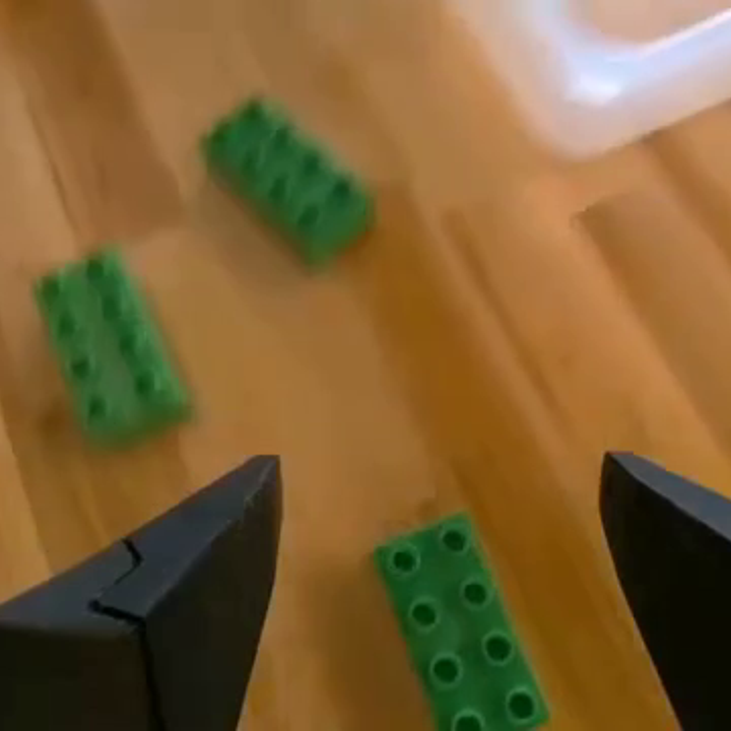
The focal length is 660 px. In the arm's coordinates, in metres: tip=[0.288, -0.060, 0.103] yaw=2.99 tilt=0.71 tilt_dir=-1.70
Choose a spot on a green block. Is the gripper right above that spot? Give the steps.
Green block: pixel (459, 618)
Spot straight below the gripper: (426, 537)
Gap right in the picture ≈ 0.010 m
Gap up in the picture ≈ -0.023 m
Picture right, in the arm's axes = (cos(yaw), sin(yaw)) = (cos(2.99), sin(2.99)) = (-0.989, 0.151)
Picture up, in the arm's axes = (-sin(yaw), cos(yaw)) = (-0.151, -0.989)
Move = gap right · picture right + gap up · picture up = 0.010 · (-0.989, 0.151) + (-0.023) · (-0.151, -0.989) = (-0.006, 0.024) m
Target = tip + move = (0.288, -0.060) + (-0.006, 0.024) = (0.282, -0.036) m
Distance to move = √((-0.006)² + 0.024²) = 0.025 m
Lined up (within 0.02 m)? 0.025 ≥ 0.02, so no
